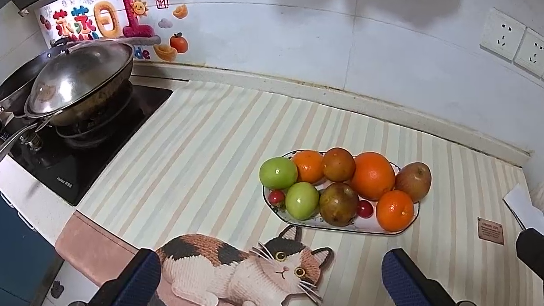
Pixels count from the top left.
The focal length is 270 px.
Moving the small red fruit at <365, 209> toward the calico cat: is that a move to the left or to the right in this view? left
To get the small red fruit at <365, 209> over to the green apple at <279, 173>, would it have to go right or left in the image? left
Toward the green apple in the image: is the calico cat moved up or down? up
At a 30 mm opening, is the green apple too wide for the gripper fingers? yes
